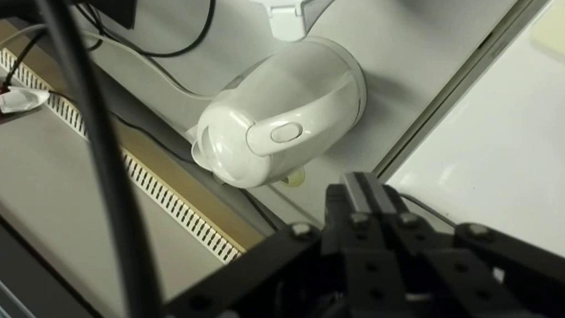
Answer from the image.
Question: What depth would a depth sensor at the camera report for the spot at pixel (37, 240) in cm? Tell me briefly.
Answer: Maybe 64.4 cm.

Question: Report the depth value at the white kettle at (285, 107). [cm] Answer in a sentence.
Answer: The white kettle at (285, 107) sits about 49.6 cm away.

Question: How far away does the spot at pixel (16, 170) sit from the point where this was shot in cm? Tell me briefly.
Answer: Looks like 72.2 cm.

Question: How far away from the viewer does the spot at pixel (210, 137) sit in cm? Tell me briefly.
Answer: About 49.1 cm from the camera.

